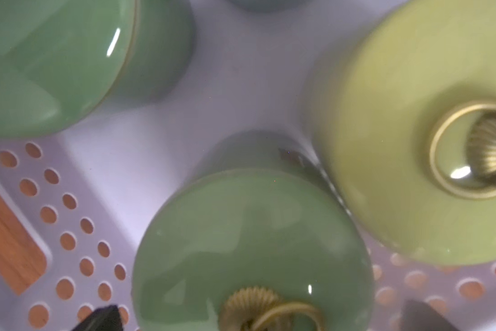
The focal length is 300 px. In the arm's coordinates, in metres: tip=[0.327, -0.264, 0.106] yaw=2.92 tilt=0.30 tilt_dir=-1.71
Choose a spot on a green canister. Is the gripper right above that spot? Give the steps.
Green canister: at (251, 271)
Spot straight below the gripper: (264, 314)
Gap right in the image ≈ -0.004 m
Gap up in the image ≈ 0.014 m
Image right, in the arm's axes = (cos(yaw), sin(yaw)) = (cos(2.92), sin(2.92)) = (-0.976, 0.220)
Image up, in the arm's axes = (-sin(yaw), cos(yaw)) = (-0.220, -0.976)
Move = gap right × image right + gap up × image up = -0.004 × (-0.976, 0.220) + 0.014 × (-0.220, -0.976) = (0.001, -0.015) m
Goal = tip + move = (0.327, -0.264) + (0.001, -0.015) = (0.328, -0.279) m
Distance to move = √(0.001² + (-0.015)²) = 0.015 m
Lined up (within 0.02 m)? 0.015 < 0.02, so yes
